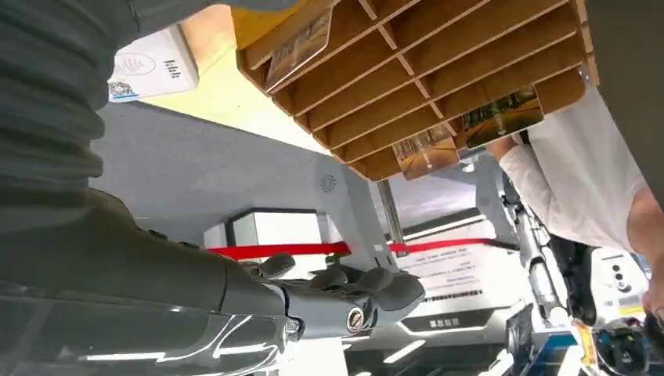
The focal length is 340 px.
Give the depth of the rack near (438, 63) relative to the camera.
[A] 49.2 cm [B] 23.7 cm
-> B
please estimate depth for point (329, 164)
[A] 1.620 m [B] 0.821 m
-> A
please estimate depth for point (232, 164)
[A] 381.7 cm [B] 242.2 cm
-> B
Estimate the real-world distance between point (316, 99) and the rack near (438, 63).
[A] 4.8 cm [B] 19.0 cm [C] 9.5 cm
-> C
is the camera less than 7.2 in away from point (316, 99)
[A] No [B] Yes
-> A
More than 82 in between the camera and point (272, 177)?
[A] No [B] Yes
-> B
